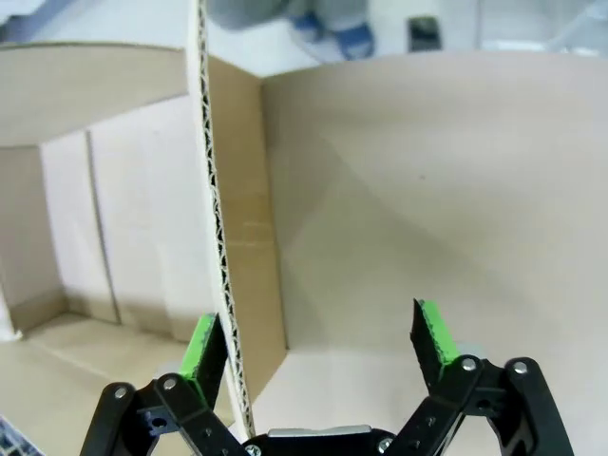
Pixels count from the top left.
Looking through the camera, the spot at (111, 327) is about 37.9 centimetres away.
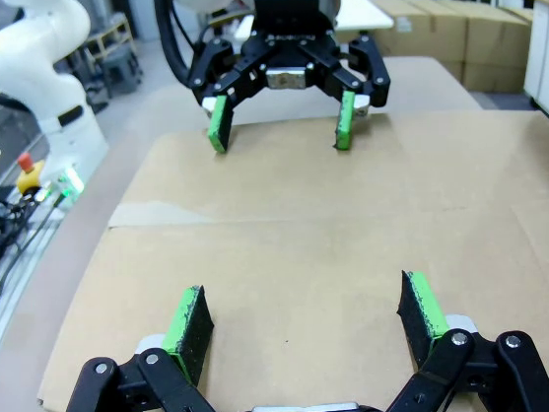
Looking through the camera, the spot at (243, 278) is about 17.4 centimetres away.
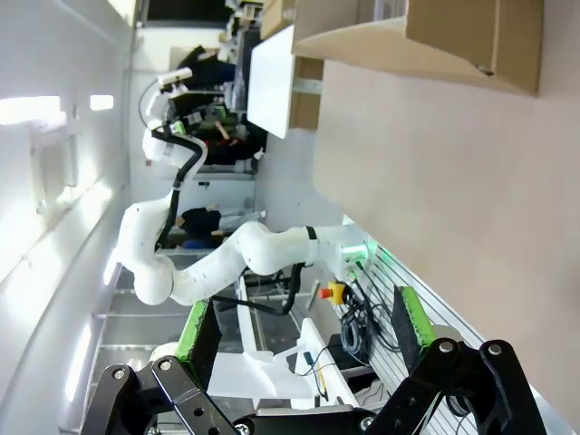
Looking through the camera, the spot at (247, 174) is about 574.8 centimetres away.
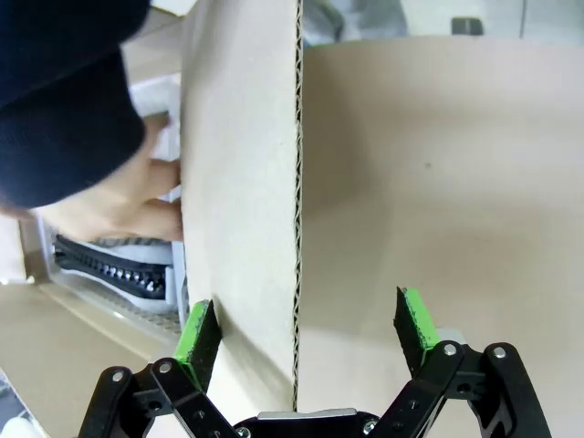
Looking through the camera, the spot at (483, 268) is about 21.3 centimetres away.
